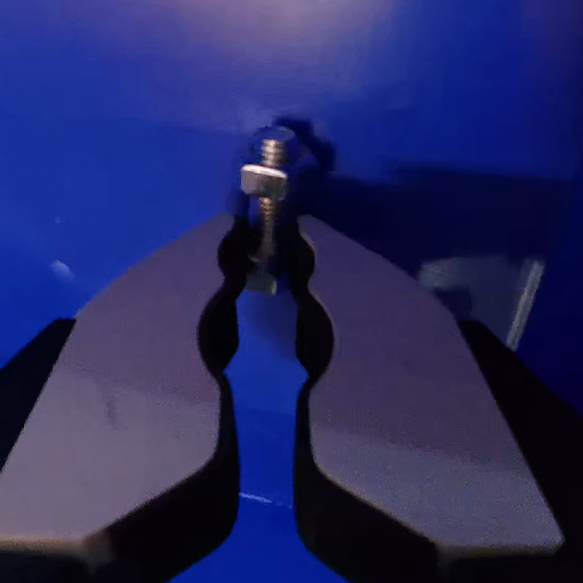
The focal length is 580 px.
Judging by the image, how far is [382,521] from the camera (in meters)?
0.067

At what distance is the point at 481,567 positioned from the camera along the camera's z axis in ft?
0.206

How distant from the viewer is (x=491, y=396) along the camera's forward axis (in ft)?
0.270

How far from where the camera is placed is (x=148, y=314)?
94 millimetres

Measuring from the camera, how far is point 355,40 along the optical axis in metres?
0.115

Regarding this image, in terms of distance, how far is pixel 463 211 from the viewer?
0.132m

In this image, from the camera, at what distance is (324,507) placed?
0.072 metres
